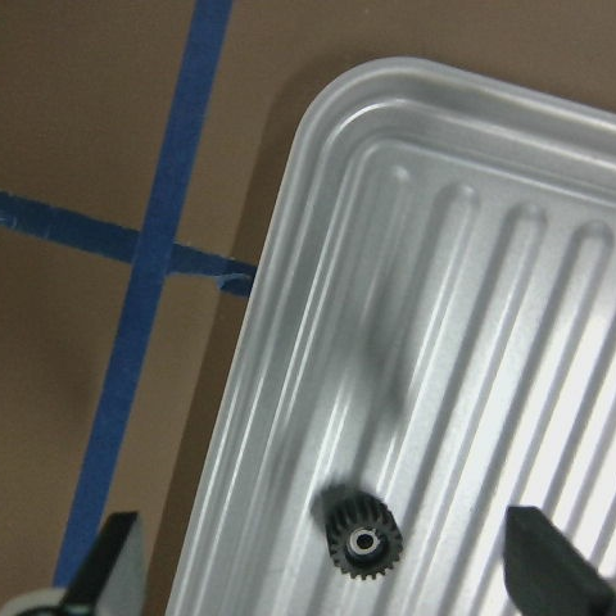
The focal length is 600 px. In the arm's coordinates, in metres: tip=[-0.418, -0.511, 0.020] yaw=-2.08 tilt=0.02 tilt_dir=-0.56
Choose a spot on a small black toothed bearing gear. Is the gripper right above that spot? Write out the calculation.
Small black toothed bearing gear: at (359, 526)
Spot straight below the gripper: (314, 490)
Error right in the image ≈ 0.013 m
Error up in the image ≈ -0.007 m
Image right, in the arm's axes = (cos(yaw), sin(yaw)) = (cos(-2.08), sin(-2.08)) = (-0.487, -0.873)
Image up, in the arm's axes = (-sin(yaw), cos(yaw)) = (0.873, -0.487)
Move = error right * image right + error up * image up = 0.013 * (-0.487, -0.873) + (-0.007) * (0.873, -0.487) = (-0.012, -0.008) m
Goal = tip + move = (-0.418, -0.511) + (-0.012, -0.008) = (-0.430, -0.519) m
Length of the move = sqrt((-0.012)^2 + (-0.008)^2) = 0.014 m
Lined up (within 0.02 m)? 0.014 < 0.02, so yes
